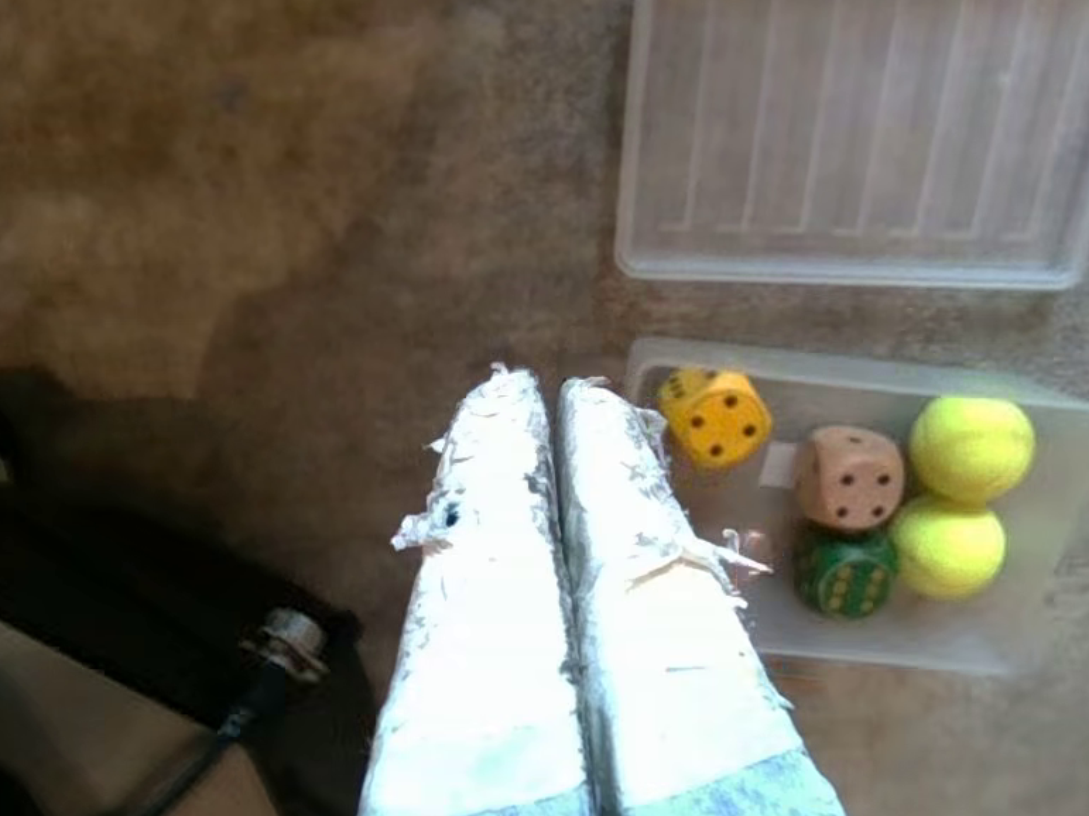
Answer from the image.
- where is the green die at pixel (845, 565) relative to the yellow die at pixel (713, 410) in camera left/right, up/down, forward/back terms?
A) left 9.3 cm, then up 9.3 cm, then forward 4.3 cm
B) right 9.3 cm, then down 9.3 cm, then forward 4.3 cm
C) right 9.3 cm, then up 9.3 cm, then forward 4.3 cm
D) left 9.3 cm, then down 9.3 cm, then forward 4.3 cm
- B
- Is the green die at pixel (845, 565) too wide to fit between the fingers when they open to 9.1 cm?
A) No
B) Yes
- A
